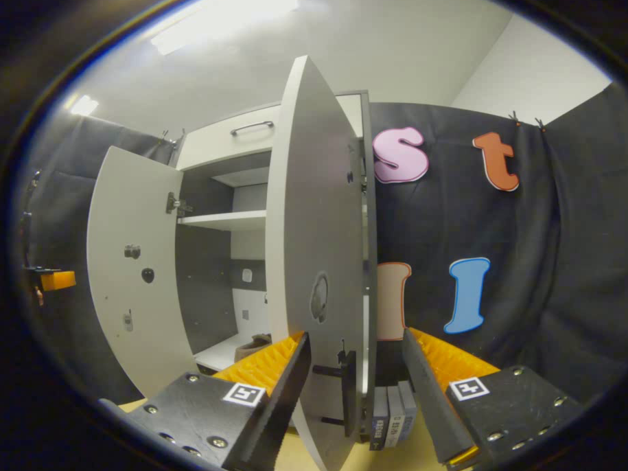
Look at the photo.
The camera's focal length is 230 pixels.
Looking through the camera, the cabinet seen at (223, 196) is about 28.4 inches away.
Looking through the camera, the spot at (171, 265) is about 19.2 inches away.
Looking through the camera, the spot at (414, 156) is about 25.2 inches away.
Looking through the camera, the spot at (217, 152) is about 18.7 inches away.
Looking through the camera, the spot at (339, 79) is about 59.7 inches away.
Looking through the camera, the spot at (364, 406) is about 13.3 inches away.
